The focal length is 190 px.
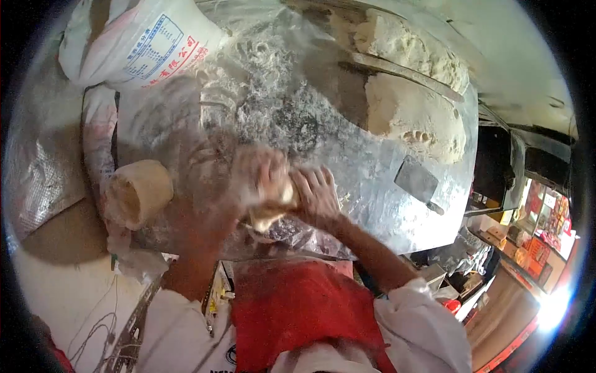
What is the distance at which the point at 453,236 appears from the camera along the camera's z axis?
638 millimetres

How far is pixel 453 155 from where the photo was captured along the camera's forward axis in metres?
0.430

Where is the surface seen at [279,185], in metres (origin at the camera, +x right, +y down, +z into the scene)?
(-0.028, -0.009, 0.387)

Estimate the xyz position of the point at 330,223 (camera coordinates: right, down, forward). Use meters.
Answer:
(0.080, 0.073, 0.401)

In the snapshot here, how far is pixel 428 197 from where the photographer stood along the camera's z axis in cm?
53.9

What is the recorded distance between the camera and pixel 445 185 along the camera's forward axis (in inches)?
21.89

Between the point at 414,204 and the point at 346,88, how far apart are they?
431 mm

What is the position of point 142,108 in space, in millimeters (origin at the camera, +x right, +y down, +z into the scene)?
(-423, -228, 375)

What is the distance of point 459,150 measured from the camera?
1.385ft

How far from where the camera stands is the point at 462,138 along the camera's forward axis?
40.6 centimetres

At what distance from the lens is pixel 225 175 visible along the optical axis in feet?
1.510

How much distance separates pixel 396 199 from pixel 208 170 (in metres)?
0.556

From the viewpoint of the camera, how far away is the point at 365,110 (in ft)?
1.498

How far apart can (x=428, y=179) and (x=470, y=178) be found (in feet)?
1.071

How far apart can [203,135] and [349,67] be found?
42.1 cm

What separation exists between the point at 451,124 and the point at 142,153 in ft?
2.751

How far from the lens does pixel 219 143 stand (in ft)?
1.440
